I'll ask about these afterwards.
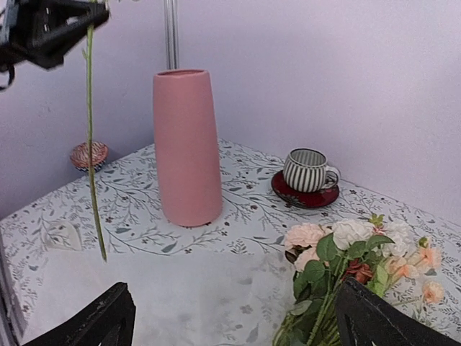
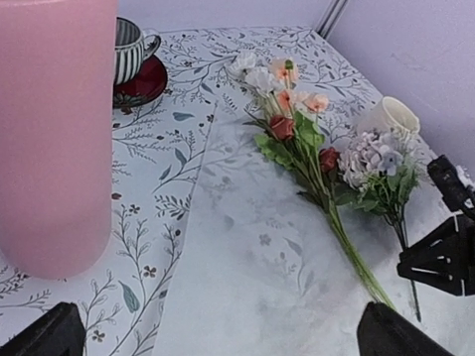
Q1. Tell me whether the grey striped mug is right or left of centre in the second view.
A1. left

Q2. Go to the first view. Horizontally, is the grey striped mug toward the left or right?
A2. right

